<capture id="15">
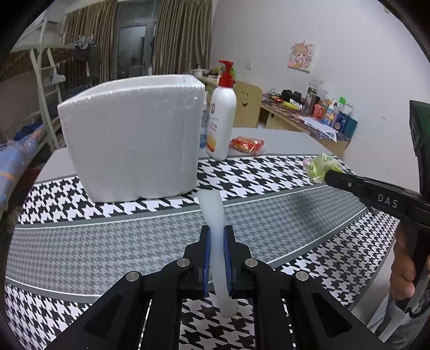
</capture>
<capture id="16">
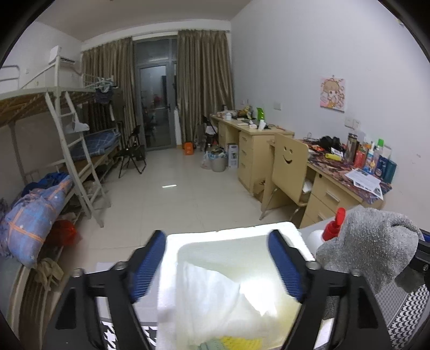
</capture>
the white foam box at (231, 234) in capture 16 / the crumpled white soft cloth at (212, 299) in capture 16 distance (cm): 10
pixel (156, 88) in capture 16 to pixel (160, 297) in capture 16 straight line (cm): 377
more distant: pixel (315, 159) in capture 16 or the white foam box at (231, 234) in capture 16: pixel (315, 159) in capture 16
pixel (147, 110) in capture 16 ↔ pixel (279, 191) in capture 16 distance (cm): 315
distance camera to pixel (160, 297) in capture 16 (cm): 13
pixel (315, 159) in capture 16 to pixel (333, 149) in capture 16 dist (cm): 25
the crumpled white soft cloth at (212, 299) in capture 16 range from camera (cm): 19
